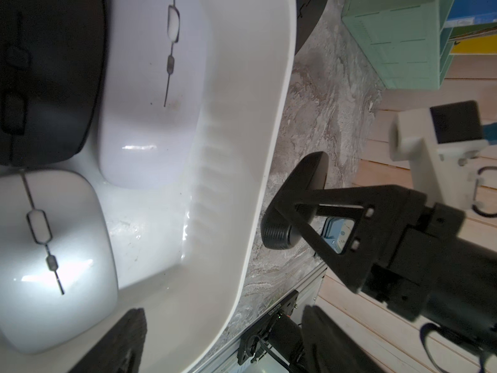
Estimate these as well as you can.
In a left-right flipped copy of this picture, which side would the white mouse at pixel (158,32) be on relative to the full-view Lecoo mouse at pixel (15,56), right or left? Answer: left
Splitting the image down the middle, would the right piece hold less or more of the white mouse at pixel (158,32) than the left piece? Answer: less
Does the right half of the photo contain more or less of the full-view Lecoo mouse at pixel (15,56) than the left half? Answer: less
